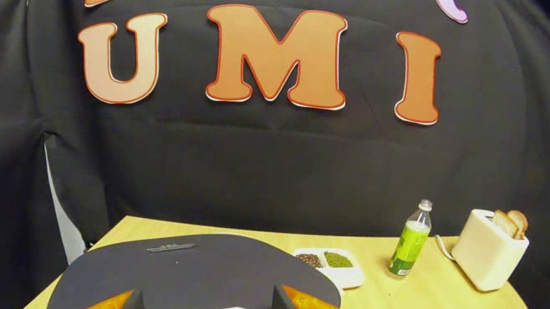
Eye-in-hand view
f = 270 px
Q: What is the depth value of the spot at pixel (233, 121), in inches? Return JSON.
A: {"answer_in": 27.8}
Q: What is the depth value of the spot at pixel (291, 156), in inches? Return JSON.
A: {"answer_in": 28.7}
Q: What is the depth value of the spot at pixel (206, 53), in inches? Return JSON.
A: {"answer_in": 25.8}
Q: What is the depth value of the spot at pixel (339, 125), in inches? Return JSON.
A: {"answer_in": 28.0}
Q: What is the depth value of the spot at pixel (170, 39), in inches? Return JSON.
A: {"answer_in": 25.3}
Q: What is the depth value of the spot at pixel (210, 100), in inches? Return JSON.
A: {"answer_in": 27.1}
